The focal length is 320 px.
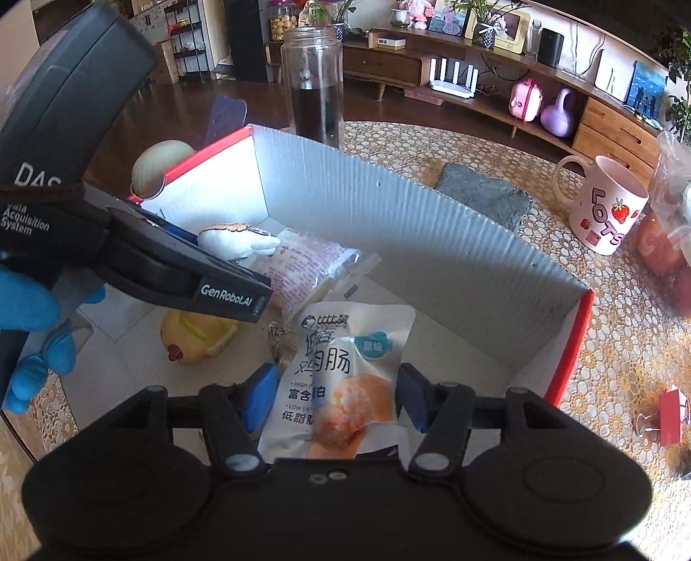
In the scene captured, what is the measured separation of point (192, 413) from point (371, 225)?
0.575ft

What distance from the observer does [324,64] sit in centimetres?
26.7

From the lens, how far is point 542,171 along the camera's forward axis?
1.253 feet

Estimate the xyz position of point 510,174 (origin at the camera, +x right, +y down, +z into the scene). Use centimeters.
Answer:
(23.1, -16.1, 36.9)

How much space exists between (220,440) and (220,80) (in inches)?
117.19

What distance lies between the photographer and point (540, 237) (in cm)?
29.9

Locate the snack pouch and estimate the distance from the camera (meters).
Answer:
(346, 380), 0.134 meters

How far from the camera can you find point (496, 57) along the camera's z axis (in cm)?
107.0

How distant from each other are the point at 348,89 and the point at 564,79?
1266mm

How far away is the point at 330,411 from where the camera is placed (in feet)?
0.41

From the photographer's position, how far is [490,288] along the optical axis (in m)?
0.18

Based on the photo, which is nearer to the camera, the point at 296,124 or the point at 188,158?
the point at 188,158

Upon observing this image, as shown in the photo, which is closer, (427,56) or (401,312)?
(401,312)

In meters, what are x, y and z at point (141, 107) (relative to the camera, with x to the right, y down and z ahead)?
(-1.751, -1.664, 2.095)

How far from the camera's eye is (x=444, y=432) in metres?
0.07

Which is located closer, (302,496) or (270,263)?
(302,496)

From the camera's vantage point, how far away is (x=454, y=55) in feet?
4.12

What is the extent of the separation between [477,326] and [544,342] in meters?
0.05
